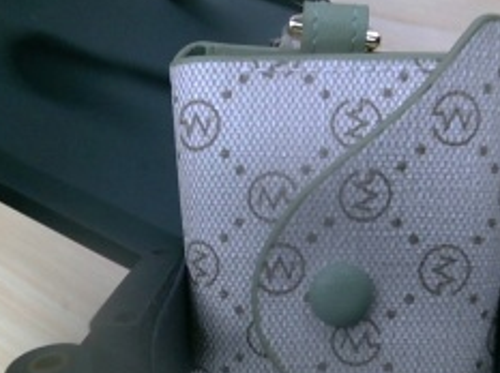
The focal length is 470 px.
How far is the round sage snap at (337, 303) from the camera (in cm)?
7.3
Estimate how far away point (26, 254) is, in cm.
27.1
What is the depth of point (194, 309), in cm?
8.1
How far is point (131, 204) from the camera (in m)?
0.251
